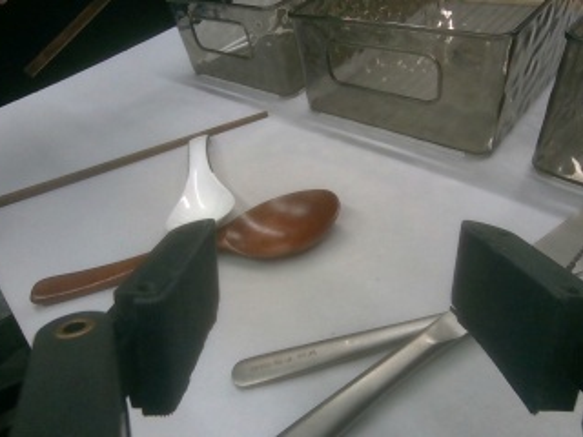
Question: Depth-wise, which is further back, the spot at 523,419 or the knife @ 574,233?
Answer: knife @ 574,233

Question: the depth at the white spoon @ 201,192? (Unit: metres) Round it. Number only.
Answer: 0.26

Question: Given 0.1 meters, is the brown wooden spoon @ 279,223 nearer the camera than that?
Answer: nope

Question: If I'm looking through this camera, how far away is the spot at 235,257? (Unit: metres) Round it. Number only.
Answer: 0.23

Question: How long would a straight line from the spot at 443,277 to the brown wooden spoon @ 279,223 be? (Unit: metres) Round it. Number only.
Answer: 0.09

Question: What's the camera's distance to the spot at 252,288? (Unit: metres) Round it. Number only.
Answer: 0.21

Question: Length of the straight line joining the spot at 252,288 and the white spoon @ 201,192? (Unit: metres) Round it. Number only.
Answer: 0.08

Question: Can you tell how far the spot at 276,315 is from the camera? (Unit: metres) Round it. Number only.
Answer: 0.19

